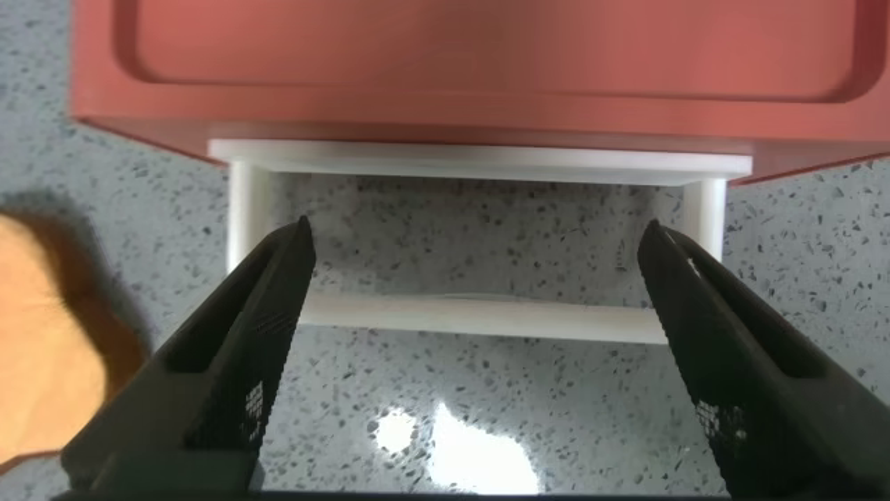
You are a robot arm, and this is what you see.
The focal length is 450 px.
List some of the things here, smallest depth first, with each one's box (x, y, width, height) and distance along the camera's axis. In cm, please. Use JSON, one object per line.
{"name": "red plastic box", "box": [72, 0, 818, 182], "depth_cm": 9.9}
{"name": "light brown wooden object", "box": [0, 214, 145, 258], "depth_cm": 16.2}

